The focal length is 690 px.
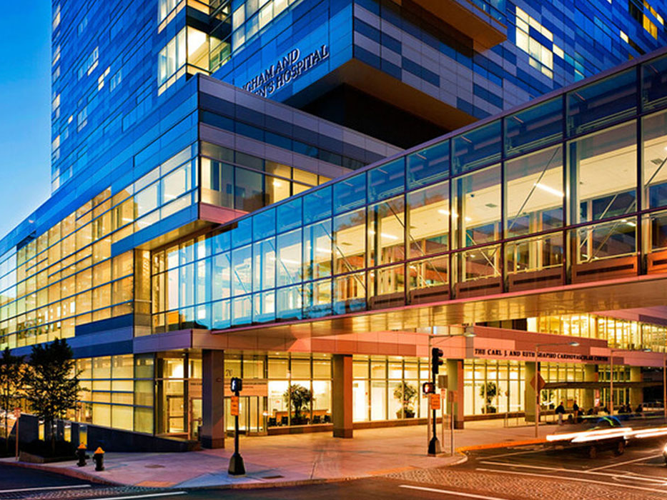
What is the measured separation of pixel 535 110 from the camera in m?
19.0

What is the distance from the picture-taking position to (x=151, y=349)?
35.5 meters

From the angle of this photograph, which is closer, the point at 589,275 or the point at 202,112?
the point at 589,275

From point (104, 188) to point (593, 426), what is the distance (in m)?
31.1

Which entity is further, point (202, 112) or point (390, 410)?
point (390, 410)

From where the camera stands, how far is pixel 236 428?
76.6 feet

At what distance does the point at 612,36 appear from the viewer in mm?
65241

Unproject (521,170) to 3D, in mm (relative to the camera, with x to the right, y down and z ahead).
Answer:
(5272, -2235, 19261)

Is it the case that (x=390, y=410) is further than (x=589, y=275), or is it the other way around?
(x=390, y=410)

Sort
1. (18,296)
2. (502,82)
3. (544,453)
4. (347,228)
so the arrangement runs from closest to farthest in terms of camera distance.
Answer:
1. (347,228)
2. (544,453)
3. (502,82)
4. (18,296)

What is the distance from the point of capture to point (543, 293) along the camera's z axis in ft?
58.8

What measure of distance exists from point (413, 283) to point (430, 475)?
6.88m

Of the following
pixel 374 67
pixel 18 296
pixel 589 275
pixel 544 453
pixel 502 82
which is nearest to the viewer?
pixel 589 275

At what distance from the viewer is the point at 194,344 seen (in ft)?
103

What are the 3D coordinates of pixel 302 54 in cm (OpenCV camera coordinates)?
(-186, -1185, 4177)

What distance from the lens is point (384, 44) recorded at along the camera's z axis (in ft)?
134

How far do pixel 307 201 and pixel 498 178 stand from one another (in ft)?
29.9

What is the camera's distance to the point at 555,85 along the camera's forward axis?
189ft

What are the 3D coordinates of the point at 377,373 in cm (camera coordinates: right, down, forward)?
(281, 785, 4357)

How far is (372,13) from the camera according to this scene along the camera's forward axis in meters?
40.0

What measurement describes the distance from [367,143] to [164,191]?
40.6 feet

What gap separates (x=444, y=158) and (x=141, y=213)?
21559 mm

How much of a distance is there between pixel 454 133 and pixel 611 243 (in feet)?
20.6
